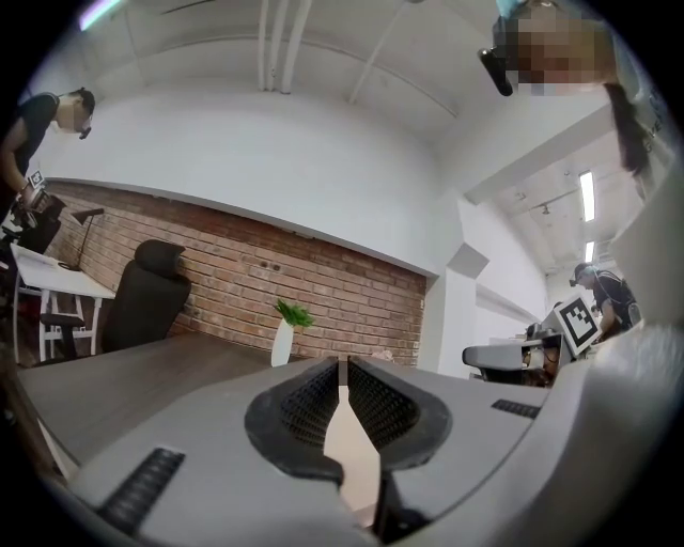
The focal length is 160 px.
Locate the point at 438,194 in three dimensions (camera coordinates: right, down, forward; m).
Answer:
(0.913, -0.760, 1.331)

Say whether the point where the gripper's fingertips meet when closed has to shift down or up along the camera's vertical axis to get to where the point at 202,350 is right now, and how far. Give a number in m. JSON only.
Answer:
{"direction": "down", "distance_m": 0.248}

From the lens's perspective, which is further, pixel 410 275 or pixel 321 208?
pixel 410 275

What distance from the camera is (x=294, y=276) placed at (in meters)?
0.900

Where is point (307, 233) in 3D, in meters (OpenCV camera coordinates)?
(-0.209, -0.235, 0.907)

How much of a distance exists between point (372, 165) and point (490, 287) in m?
1.599

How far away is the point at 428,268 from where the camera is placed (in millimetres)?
1080

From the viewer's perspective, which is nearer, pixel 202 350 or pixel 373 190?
pixel 202 350

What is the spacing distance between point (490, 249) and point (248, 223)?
6.012 ft

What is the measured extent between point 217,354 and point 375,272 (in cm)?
97.6

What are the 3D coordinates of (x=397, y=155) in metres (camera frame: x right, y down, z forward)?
(0.489, -1.086, 1.243)

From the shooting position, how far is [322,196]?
910mm

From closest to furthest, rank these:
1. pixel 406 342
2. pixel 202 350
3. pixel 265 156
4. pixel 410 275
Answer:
pixel 202 350 → pixel 265 156 → pixel 406 342 → pixel 410 275

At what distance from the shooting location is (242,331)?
74.7 centimetres

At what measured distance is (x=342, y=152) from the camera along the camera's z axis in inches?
40.77

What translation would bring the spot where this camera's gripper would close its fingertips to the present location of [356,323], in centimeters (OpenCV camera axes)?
(7.2, 25.0, 85.9)

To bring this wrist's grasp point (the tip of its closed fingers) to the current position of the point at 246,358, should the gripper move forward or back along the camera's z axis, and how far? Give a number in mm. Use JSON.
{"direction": "forward", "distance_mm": 464}

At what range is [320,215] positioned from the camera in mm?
881

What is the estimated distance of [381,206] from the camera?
1041 mm

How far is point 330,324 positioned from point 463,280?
41.95 inches

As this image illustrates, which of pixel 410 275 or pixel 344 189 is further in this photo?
pixel 410 275

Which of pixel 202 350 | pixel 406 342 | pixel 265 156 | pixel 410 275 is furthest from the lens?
pixel 410 275

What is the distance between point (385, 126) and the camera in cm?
131.3

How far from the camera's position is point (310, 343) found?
0.855 meters

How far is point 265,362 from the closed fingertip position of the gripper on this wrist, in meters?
0.674

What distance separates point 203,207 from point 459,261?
177.2 cm

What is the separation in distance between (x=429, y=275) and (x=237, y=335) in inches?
51.34
